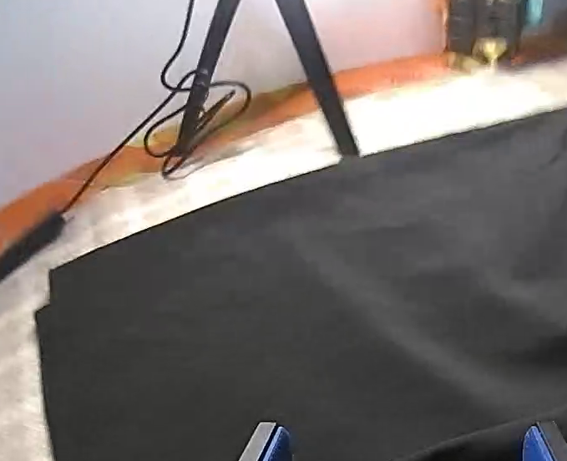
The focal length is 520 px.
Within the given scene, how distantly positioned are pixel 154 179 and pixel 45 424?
7.66 inches

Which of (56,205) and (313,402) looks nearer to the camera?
(313,402)

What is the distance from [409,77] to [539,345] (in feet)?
1.054

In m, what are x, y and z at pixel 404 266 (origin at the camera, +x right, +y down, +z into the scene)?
(0.059, 0.018, 0.247)

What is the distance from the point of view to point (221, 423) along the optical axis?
0.200 metres

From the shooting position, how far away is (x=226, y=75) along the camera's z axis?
44.7 centimetres

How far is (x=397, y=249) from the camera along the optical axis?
0.848 ft

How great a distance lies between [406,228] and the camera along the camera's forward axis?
10.60 inches

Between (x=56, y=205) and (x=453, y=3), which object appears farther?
(x=453, y=3)

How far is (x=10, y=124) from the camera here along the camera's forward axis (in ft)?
1.289

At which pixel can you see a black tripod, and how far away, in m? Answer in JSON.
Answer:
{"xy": [304, 40], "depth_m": 0.331}

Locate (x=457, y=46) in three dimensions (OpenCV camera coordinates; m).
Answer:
(0.159, -0.183, 0.459)

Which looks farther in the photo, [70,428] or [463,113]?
[463,113]

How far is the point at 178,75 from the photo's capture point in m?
0.431

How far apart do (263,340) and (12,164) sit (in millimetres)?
316

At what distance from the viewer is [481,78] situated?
422 millimetres

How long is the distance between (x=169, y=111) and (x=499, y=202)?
286mm

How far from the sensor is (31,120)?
399 mm
